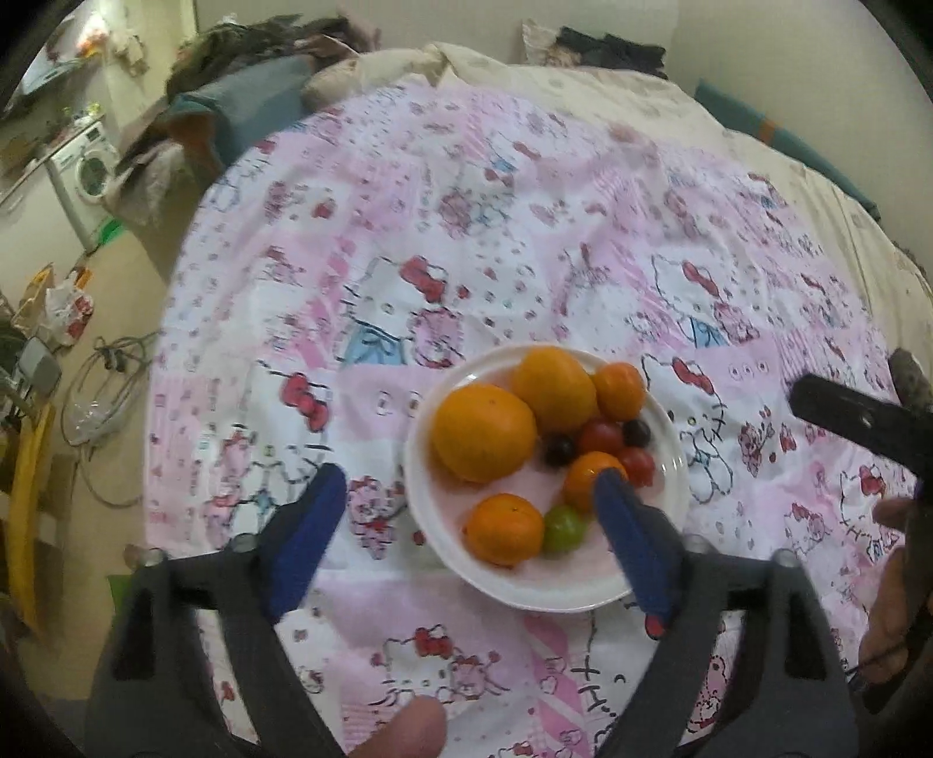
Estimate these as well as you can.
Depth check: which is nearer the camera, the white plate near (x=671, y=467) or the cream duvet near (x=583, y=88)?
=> The white plate.
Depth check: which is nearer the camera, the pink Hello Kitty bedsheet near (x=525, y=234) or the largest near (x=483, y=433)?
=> The largest.
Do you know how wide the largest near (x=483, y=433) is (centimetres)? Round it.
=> About 6 cm.
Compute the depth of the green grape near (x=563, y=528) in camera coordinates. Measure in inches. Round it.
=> About 8 in.
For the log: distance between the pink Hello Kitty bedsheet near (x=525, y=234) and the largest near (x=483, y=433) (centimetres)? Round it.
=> About 25 cm.
